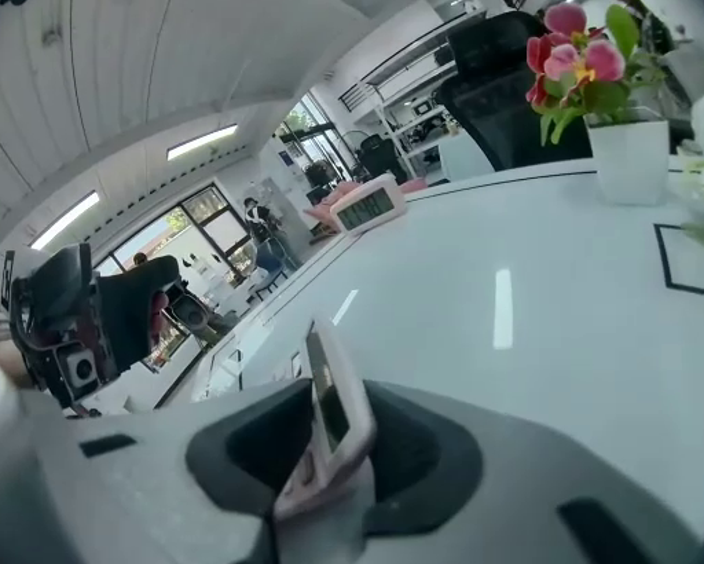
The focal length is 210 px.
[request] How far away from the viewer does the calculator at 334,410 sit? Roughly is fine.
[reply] 9 cm
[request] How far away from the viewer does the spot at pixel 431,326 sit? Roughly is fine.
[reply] 14 cm
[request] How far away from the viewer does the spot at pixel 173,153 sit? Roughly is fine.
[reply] 185 cm
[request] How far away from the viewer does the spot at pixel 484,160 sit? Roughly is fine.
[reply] 170 cm
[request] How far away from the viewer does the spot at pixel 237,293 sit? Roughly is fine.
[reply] 355 cm
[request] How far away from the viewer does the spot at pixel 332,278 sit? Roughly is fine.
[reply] 32 cm
